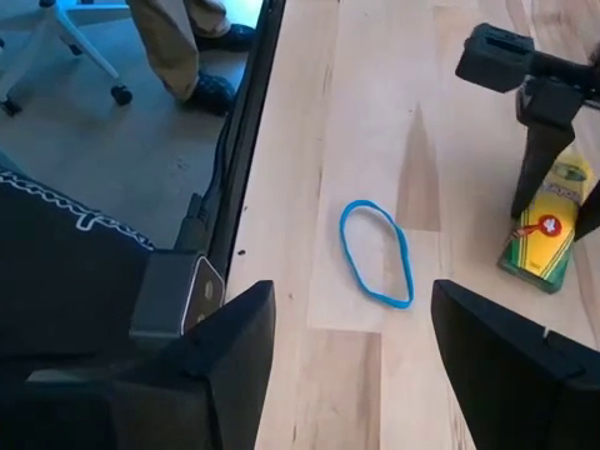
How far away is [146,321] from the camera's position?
0.19 meters

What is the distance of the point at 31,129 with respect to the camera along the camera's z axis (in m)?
1.44

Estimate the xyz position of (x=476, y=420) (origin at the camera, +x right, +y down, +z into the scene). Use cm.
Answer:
(3.6, 4.0, 8.0)

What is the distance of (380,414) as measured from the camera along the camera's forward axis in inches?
8.33

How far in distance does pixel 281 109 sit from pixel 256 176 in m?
0.07

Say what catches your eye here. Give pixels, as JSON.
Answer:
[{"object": "blue rubber band", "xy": [375, 254]}]

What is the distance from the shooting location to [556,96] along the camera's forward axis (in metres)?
0.21

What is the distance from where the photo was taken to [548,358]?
62 millimetres

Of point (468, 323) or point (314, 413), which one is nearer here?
point (468, 323)

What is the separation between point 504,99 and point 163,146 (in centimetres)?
123.5

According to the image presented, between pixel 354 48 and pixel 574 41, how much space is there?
201mm

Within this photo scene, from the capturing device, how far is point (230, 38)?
61.00 inches

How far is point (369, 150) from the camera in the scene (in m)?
0.30

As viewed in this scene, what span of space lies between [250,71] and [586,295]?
0.979 ft

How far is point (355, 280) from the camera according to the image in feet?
0.82

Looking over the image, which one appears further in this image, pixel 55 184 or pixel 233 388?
pixel 55 184

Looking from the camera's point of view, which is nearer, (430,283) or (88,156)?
(430,283)

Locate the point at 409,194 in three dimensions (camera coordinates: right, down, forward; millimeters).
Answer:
(76, -21, 277)
